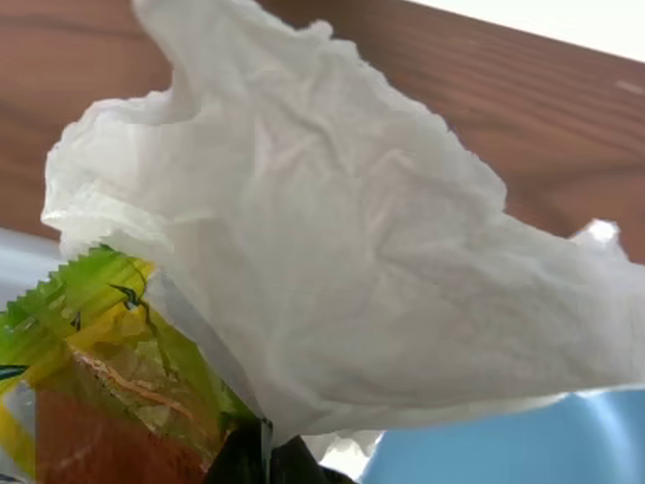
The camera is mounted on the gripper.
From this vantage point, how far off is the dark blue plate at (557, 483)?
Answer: 31.0 centimetres
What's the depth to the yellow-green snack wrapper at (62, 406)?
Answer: 9.3 centimetres
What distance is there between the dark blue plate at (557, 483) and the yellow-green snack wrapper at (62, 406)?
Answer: 29.7 centimetres
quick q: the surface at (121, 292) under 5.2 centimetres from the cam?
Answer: no
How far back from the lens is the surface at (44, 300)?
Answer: 9.9 centimetres
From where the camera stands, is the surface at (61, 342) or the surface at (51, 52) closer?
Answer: the surface at (61, 342)
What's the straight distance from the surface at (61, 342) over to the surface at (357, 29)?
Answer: 28.9 centimetres
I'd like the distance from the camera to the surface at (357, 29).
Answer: 33.6 centimetres
